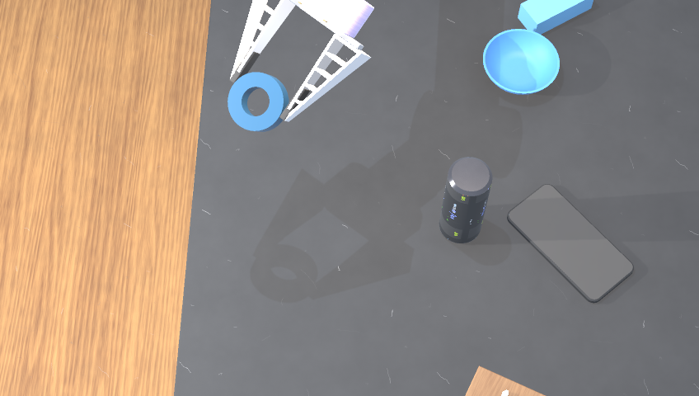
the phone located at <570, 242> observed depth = 1.86 meters.
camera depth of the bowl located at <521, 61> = 1.99 meters.
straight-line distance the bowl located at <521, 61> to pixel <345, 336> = 0.46 meters.
